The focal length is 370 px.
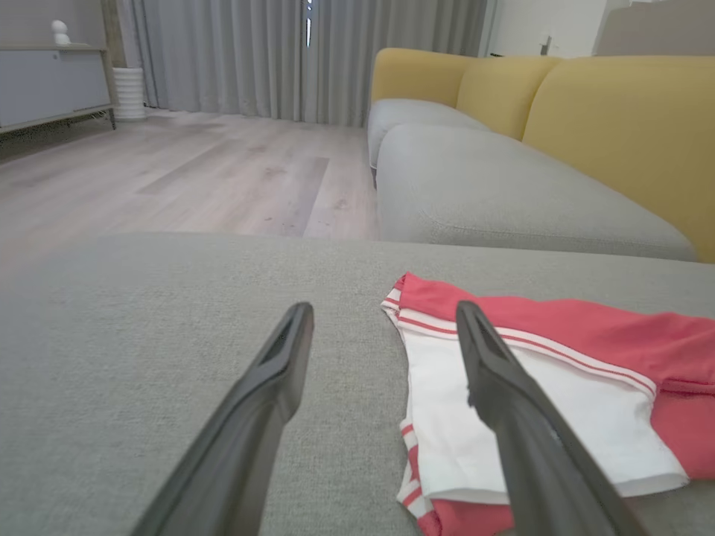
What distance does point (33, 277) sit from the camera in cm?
33.2

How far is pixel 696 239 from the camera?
667mm

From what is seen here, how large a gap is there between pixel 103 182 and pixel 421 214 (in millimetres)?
1558

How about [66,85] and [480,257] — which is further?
[66,85]

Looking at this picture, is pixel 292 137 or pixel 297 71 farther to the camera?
pixel 297 71

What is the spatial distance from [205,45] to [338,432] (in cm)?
384.6

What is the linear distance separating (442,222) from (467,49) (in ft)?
10.71

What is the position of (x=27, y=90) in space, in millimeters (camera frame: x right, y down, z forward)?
(-1576, -850, 1792)

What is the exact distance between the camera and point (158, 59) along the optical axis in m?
3.26

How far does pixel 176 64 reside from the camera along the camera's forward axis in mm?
3288

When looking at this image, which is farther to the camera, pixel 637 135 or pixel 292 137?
pixel 292 137

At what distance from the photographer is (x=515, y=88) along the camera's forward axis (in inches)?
63.16

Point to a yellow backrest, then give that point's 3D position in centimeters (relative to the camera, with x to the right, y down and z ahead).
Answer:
(695, 141), at (69.9, -26.5, 69.5)

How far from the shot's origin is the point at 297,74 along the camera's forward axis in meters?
3.31

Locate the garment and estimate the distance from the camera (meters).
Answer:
[650, 371], 0.206 meters

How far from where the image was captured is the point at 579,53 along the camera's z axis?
1.65 m

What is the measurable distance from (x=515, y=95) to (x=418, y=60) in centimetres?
113.4

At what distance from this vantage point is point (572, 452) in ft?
0.19

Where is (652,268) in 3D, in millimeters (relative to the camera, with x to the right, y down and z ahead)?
(355, 0, 407)
